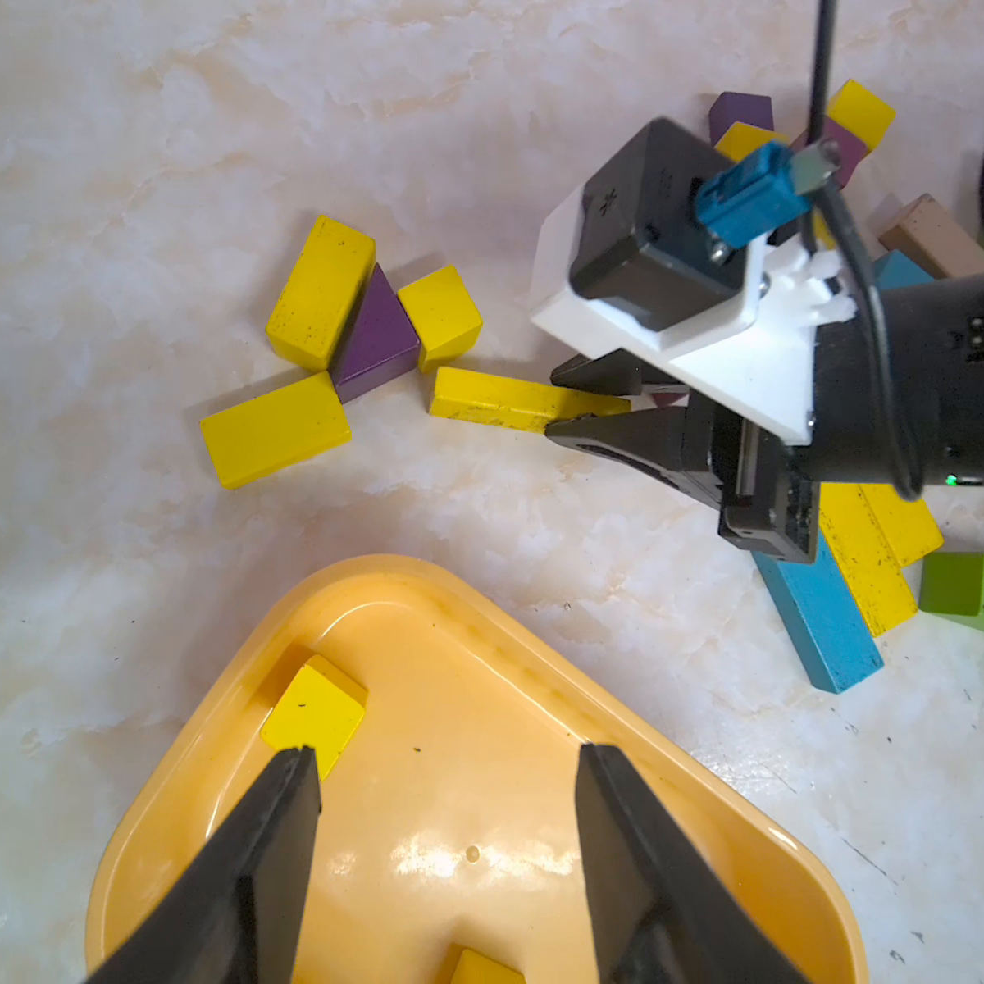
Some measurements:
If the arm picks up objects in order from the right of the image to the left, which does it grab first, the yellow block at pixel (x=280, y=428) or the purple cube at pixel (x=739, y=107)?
The purple cube
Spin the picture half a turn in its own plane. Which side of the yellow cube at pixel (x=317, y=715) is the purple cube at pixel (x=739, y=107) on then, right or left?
Left
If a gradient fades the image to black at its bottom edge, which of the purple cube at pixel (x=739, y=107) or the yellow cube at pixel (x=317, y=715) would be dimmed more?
The yellow cube
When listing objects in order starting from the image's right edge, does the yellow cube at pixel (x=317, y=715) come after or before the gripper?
After
